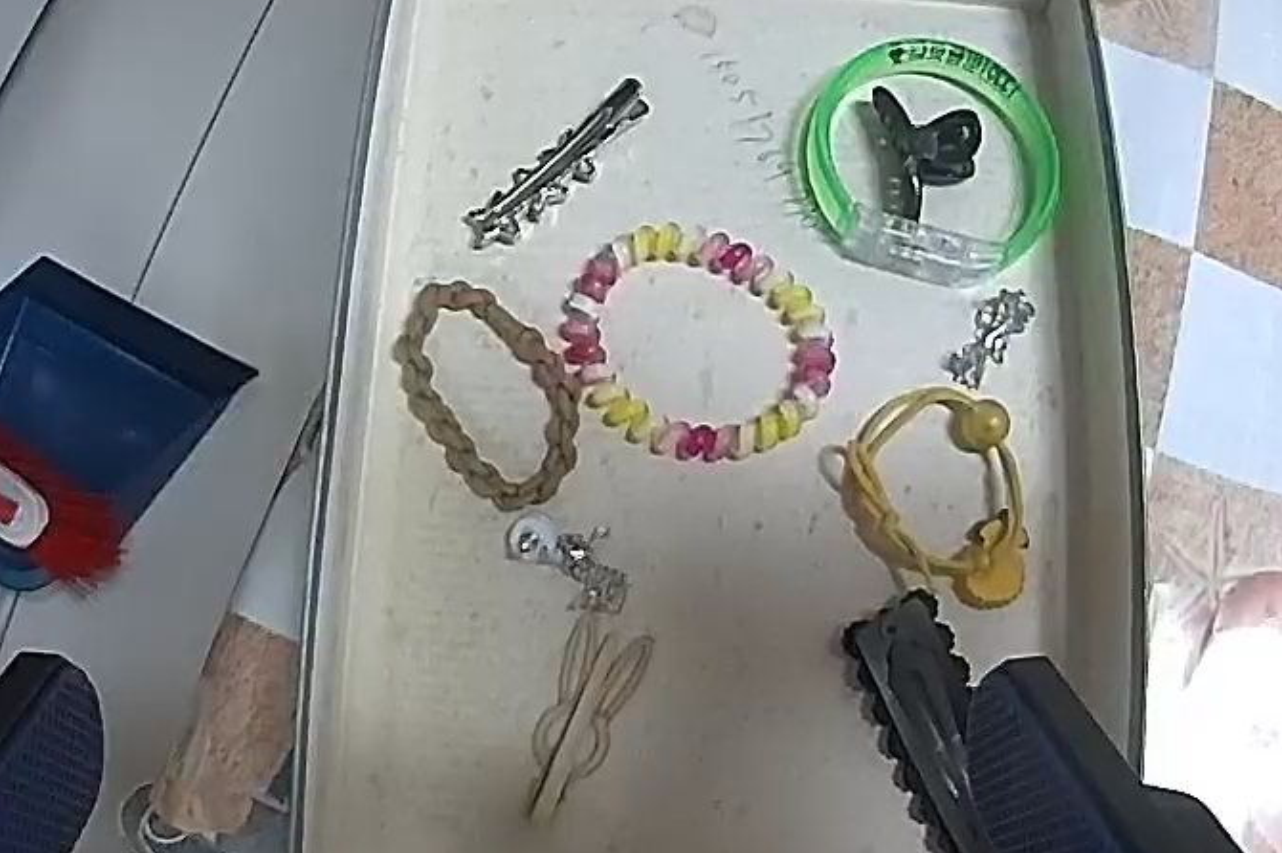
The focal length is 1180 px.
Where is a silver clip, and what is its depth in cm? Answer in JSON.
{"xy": [553, 186], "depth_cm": 34.2}
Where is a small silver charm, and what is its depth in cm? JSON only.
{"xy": [990, 339], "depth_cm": 32.1}
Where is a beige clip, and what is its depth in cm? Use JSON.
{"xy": [588, 721], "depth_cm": 30.1}
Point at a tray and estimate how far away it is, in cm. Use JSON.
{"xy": [1101, 264], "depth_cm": 30.6}
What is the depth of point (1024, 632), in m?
0.298
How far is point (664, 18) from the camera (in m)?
0.359
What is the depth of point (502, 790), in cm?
29.8
